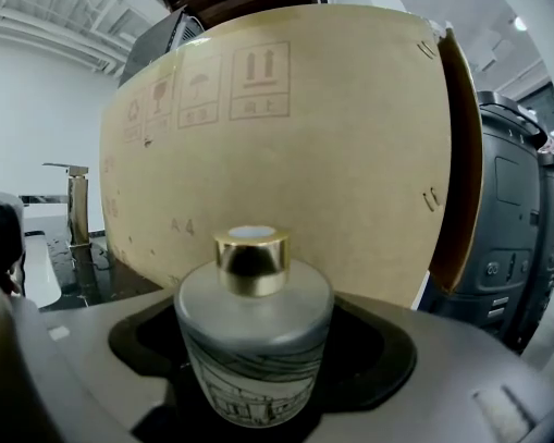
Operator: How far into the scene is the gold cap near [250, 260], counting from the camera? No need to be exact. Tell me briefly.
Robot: Estimated at 77mm.
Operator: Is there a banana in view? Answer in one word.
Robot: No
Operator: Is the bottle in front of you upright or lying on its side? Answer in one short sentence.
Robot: The bottle is upright.
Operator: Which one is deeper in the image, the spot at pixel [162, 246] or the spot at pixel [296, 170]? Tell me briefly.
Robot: It would be the spot at pixel [162, 246].
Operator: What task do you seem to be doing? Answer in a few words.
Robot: Handling a frosted bottle
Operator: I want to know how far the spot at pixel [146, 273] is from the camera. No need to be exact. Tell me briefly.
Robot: Roughly 205mm.
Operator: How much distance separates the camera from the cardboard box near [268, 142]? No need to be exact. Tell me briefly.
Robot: Somewhere near 116mm.
